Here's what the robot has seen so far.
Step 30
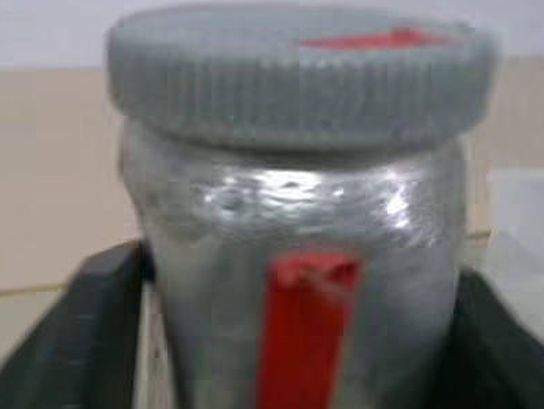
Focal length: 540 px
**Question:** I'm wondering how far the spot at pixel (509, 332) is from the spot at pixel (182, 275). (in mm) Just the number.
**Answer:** 43

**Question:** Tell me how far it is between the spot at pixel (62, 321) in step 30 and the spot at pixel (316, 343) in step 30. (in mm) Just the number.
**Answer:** 34

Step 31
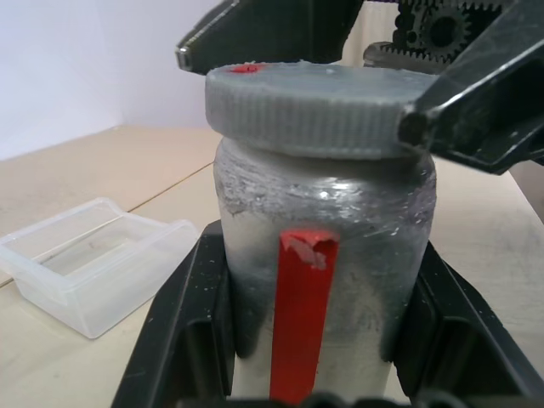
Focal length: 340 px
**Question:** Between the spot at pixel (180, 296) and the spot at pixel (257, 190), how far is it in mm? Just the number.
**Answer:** 25

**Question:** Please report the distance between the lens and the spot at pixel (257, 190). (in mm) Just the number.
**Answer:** 57

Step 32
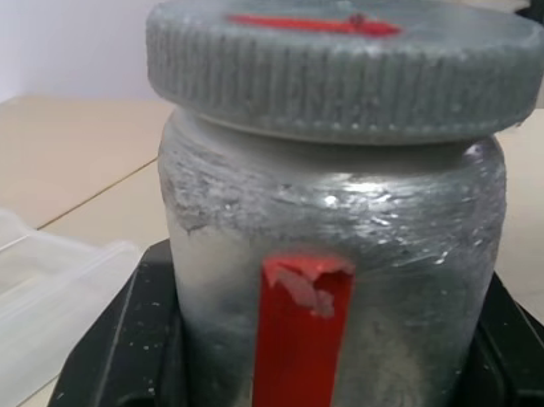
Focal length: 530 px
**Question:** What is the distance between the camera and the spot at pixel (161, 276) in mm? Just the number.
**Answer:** 73

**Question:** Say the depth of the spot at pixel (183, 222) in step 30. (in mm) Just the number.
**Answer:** 63

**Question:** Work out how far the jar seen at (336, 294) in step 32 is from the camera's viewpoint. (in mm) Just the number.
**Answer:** 56

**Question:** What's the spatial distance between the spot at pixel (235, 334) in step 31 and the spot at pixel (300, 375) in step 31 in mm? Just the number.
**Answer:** 16

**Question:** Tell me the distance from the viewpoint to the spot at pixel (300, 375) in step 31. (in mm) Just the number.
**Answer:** 67

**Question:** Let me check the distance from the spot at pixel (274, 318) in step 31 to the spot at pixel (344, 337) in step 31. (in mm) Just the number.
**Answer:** 14

